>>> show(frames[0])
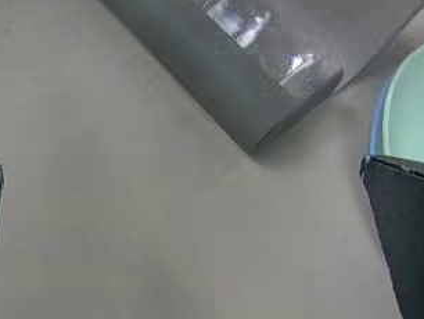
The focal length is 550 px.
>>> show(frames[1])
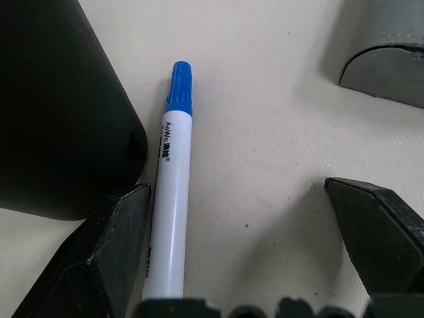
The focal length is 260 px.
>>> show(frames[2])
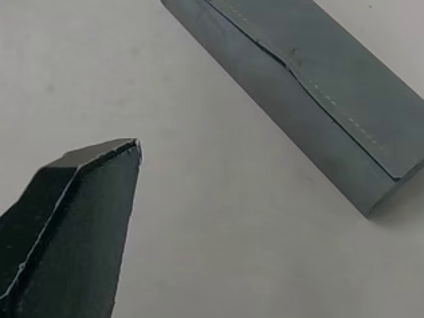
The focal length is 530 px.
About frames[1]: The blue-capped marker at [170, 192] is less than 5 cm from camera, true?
No.

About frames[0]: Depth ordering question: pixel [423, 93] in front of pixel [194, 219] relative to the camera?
No.

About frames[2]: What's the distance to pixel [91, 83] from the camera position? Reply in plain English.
23.8 cm or so.

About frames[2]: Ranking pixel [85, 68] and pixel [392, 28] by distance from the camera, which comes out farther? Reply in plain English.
It's pixel [392, 28].

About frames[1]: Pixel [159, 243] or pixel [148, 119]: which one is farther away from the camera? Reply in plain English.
Pixel [148, 119] sits farther back.

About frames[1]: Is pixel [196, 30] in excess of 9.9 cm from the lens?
Yes.

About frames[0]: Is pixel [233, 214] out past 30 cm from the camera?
No.

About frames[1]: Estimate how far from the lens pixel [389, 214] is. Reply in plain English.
Pixel [389, 214] sits about 6.6 cm away.

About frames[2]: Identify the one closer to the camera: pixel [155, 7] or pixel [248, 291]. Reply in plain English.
Pixel [248, 291] is in front.

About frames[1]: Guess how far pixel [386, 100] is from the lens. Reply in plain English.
Around 11.6 cm.

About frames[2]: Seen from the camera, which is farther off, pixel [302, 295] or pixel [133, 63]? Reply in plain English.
It's pixel [133, 63].

